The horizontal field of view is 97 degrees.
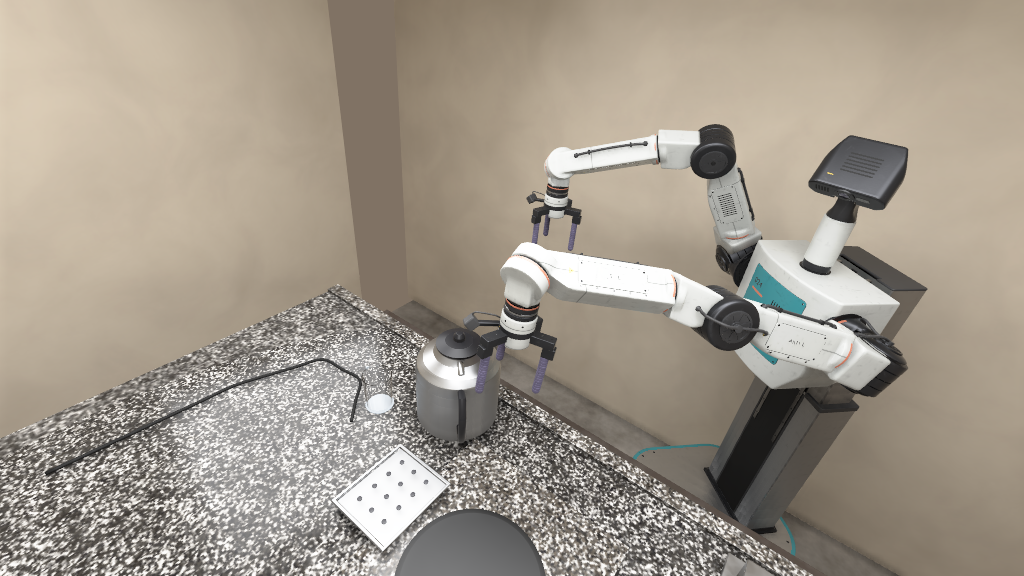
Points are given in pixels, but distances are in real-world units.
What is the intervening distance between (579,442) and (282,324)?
0.896 m

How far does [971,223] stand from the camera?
1233 mm

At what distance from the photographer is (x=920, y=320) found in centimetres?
138.7

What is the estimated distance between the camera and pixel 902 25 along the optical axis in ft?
3.821

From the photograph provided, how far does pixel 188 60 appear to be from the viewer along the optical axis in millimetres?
1532

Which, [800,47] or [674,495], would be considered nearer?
[674,495]

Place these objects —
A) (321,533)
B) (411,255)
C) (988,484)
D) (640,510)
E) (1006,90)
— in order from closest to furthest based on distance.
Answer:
(321,533) → (640,510) → (1006,90) → (988,484) → (411,255)

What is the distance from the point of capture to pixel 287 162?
194.4cm

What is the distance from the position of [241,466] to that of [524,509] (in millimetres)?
581

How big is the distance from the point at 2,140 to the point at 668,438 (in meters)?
2.614

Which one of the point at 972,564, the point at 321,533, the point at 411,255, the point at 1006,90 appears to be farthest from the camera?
the point at 411,255

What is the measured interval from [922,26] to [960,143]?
12.49 inches

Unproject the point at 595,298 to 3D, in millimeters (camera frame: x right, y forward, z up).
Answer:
(148, 801, -19)

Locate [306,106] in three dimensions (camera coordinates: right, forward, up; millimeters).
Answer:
(-871, 1917, 770)

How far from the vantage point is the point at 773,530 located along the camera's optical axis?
157.2 cm

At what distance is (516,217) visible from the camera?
219.4 cm

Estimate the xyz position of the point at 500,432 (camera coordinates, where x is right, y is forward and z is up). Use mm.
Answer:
(-27, 1047, -335)

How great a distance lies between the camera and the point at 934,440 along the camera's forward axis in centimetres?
149.2

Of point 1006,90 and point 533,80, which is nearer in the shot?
point 1006,90

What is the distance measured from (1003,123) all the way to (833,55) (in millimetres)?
428

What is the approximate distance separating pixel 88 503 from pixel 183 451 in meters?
0.155

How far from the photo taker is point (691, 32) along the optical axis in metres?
1.452

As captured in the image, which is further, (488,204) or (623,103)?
(488,204)
